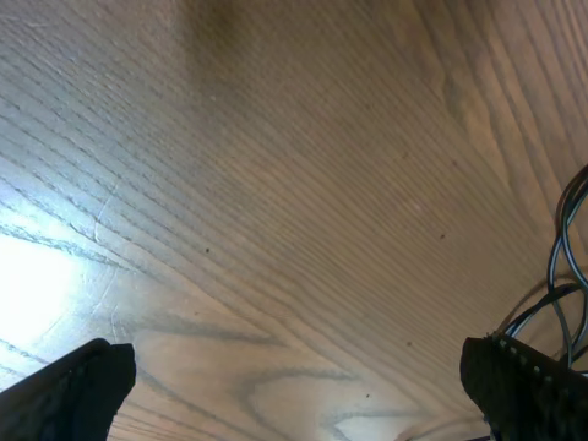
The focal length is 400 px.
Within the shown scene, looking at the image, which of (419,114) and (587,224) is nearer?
(419,114)

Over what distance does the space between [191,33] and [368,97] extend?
0.310 feet

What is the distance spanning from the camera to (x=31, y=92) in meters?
0.165

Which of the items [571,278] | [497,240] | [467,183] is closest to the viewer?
[467,183]

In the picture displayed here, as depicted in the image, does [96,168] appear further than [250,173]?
No

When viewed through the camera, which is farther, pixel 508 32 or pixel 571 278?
pixel 571 278

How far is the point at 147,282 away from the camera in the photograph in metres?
0.219

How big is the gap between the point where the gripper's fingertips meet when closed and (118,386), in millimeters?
46

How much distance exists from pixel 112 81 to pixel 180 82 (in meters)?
0.029

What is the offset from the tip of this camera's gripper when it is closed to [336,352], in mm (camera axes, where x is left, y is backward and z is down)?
(-31, -193, 62)

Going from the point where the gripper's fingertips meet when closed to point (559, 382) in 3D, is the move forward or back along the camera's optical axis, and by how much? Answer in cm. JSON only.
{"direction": "back", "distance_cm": 2.7}

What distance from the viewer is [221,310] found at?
0.794ft

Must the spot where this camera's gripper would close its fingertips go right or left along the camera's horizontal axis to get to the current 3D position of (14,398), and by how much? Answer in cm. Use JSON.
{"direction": "left", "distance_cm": 4.5}

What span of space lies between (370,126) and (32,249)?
18.4cm

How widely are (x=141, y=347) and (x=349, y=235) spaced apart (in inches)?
5.58

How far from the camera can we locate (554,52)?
23.8 centimetres

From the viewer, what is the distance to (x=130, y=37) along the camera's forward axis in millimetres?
168

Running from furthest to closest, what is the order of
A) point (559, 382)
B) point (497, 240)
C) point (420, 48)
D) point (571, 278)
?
point (571, 278), point (497, 240), point (420, 48), point (559, 382)

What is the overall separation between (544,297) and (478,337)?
0.228 ft

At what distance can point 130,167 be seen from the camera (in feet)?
0.625

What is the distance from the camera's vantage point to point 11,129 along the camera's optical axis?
16.9 centimetres

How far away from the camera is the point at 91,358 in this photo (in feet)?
0.274

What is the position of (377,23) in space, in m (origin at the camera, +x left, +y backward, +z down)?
(-0.042, -0.198, -0.098)

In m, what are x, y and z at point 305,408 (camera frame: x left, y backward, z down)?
(-0.009, -0.305, 0.145)

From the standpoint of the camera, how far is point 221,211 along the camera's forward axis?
215 mm

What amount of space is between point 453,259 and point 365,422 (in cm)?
16.2

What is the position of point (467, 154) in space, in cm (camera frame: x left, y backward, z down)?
(-11.0, -25.0, -4.1)
